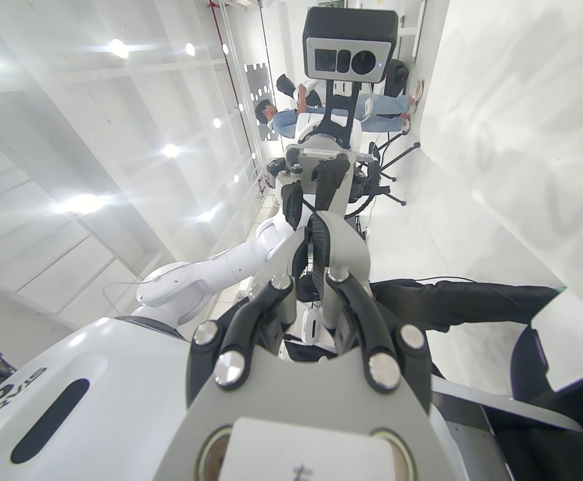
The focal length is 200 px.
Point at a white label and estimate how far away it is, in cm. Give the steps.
Location: (264, 451)
Opposite edges: (227, 449), (391, 449)
Size in the image = 391 - 227 = 164 px
True size ~ 3.5 cm
Distance = focal length * true size / size in the image = 200 * 3.5 / 164 = 4.3 cm
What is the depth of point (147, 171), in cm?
367.9
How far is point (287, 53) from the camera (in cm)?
499.1
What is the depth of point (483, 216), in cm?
116.5
